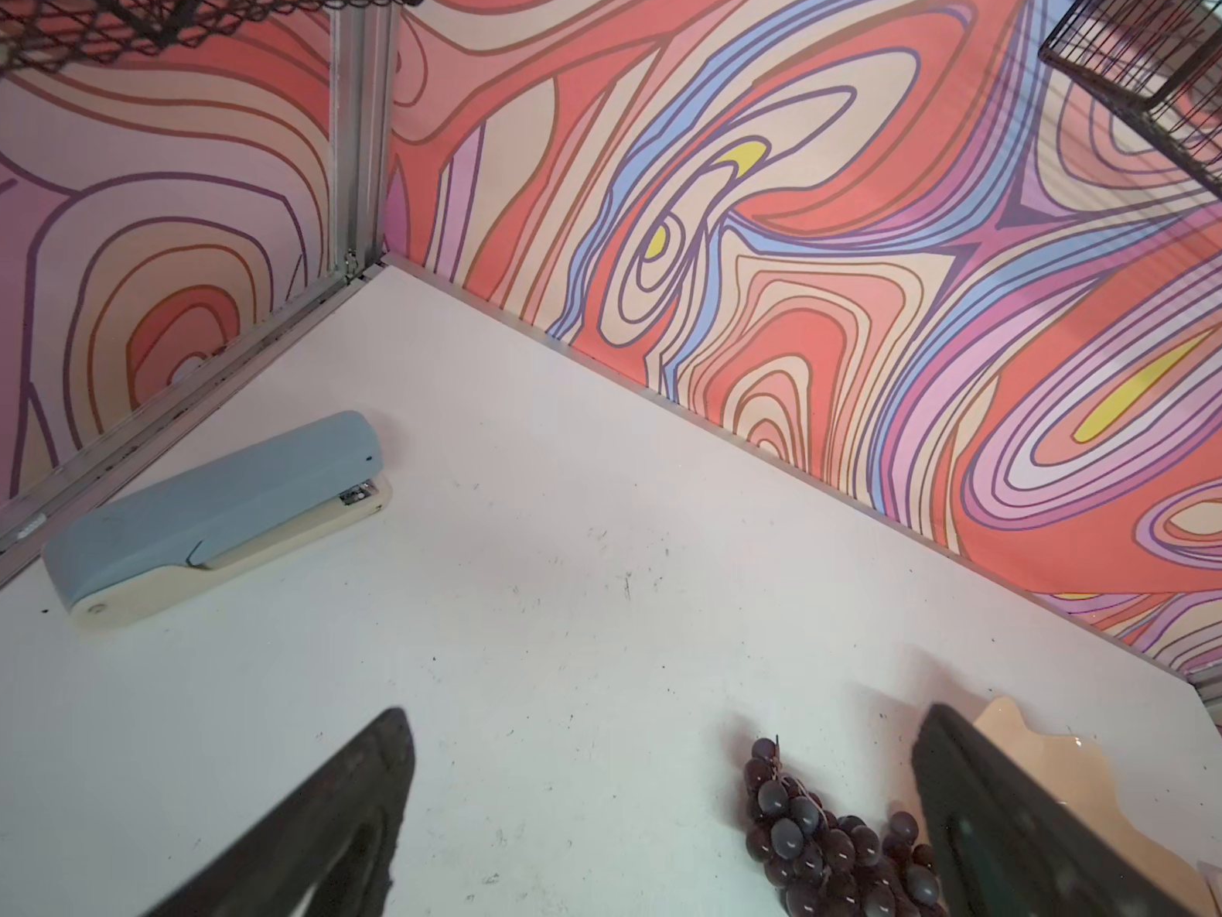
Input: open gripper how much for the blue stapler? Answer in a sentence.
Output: From the image, the width of the blue stapler is estimated at 6.2 cm.
